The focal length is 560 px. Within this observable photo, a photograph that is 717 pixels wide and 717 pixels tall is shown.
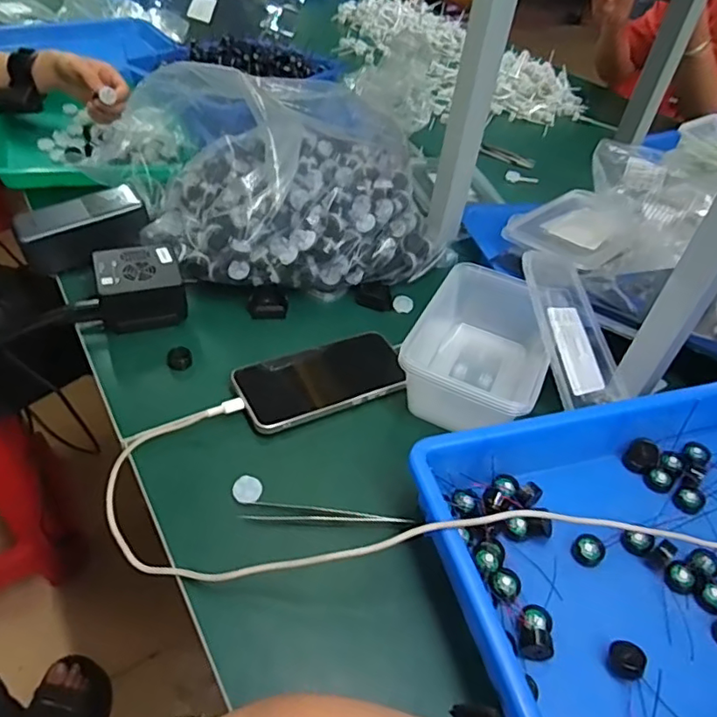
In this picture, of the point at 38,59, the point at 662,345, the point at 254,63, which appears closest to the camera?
the point at 662,345

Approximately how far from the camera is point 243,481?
426 mm

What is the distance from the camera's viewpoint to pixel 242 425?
47.0 cm

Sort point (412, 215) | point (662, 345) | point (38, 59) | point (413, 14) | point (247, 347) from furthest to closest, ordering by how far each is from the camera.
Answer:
point (413, 14), point (38, 59), point (412, 215), point (247, 347), point (662, 345)

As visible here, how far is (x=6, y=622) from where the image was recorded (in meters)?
1.000

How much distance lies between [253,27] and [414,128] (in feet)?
2.044

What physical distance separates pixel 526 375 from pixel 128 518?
0.367 m

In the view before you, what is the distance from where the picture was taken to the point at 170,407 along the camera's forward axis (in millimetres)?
496

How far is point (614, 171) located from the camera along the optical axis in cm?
71.9

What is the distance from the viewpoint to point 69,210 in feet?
1.966

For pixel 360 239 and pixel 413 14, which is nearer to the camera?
pixel 360 239

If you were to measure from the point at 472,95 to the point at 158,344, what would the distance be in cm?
41.7

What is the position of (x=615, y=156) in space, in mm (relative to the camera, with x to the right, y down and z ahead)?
(326, -257, 716)

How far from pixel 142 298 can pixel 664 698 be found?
50.9 centimetres

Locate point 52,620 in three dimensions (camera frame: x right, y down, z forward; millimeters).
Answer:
(-558, 477, 1028)

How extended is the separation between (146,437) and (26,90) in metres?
0.664

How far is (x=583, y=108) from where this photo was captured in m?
1.134

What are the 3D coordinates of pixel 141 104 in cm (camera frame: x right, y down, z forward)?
(-25.5, -29.8, 66.3)

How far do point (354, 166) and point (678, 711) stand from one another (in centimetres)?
54.8

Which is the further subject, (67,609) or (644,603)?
(67,609)

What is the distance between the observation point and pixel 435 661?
358mm

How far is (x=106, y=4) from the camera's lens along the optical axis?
126.3cm
